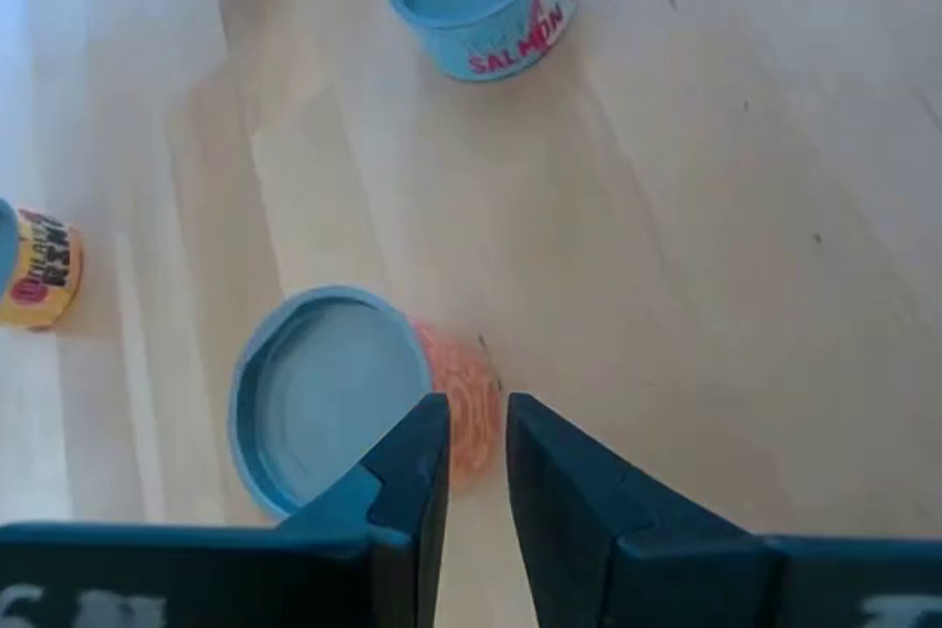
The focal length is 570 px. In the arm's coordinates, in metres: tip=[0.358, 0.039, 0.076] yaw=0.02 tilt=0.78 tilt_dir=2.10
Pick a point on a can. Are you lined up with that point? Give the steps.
Can: pixel (9, 264)
Where the gripper would land if lowered vertically: (566, 449)
Gap right in the picture ≈ -0.259 m
Gap up in the picture ≈ 0.097 m
Picture right, in the arm's axes = (cos(yaw), sin(yaw)) = (cos(0.02), sin(0.02)) = (1.000, 0.020)
Picture up, in the arm's axes = (-sin(yaw), cos(yaw)) = (-0.020, 1.000)
Move = gap right · picture right + gap up · picture up = -0.259 · (1.000, 0.020) + 0.097 · (-0.020, 1.000) = (-0.261, 0.092) m
New position = tip + move = (0.358, 0.039) + (-0.261, 0.092) = (0.097, 0.131) m
Distance to move = √((-0.261)² + 0.092²) = 0.277 m
Lined up (within 0.02 m)? 0.277 ≥ 0.02, so no
